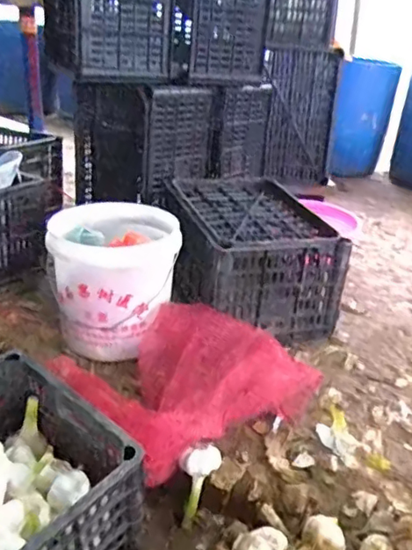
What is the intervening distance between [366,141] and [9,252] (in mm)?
1639

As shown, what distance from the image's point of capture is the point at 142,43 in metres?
1.299

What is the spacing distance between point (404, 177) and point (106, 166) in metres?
1.440

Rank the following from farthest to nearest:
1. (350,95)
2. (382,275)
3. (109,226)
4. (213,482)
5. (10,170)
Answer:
(350,95) → (382,275) → (10,170) → (109,226) → (213,482)

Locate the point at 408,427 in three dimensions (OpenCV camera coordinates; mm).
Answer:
(357, 268, 987)

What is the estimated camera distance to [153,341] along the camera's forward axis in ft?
3.471

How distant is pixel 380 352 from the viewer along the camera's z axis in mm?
1193

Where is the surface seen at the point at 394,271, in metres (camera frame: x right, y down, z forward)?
(0.538, -0.009, 1.594)

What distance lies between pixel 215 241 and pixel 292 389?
312 millimetres

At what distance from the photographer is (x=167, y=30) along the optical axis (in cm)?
131.3

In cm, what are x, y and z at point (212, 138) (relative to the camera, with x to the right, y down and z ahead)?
(1.7, -36.8, 152.1)

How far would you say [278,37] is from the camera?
1677 millimetres

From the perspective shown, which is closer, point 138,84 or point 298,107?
point 138,84

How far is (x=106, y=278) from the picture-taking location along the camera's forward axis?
1.030 metres

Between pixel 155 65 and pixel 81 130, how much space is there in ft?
0.900

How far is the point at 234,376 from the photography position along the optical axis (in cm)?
93.7

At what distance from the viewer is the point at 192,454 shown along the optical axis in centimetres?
88.1

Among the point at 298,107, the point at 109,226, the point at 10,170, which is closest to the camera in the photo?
the point at 109,226

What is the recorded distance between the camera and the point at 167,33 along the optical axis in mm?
1317

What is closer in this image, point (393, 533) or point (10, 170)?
point (393, 533)

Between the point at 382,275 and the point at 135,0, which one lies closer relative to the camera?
the point at 135,0

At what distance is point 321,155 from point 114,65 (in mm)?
835

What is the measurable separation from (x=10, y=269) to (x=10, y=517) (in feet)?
2.535
